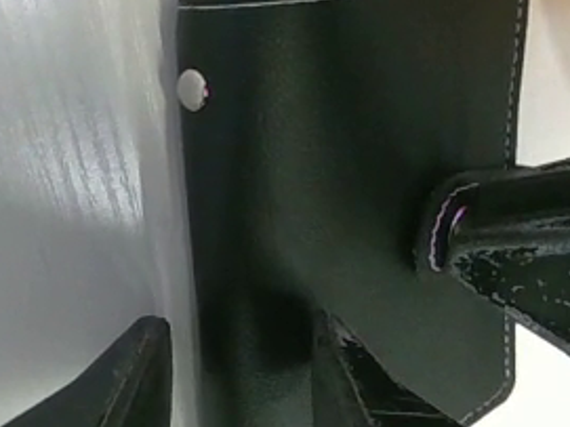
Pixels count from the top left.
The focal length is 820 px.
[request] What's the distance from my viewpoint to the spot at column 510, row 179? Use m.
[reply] 0.159 m.
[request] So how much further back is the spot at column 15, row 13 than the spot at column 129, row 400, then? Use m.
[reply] 0.022 m.
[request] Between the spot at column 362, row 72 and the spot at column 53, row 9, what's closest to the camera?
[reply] The spot at column 53, row 9.
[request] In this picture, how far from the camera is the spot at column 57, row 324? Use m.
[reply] 0.138 m.
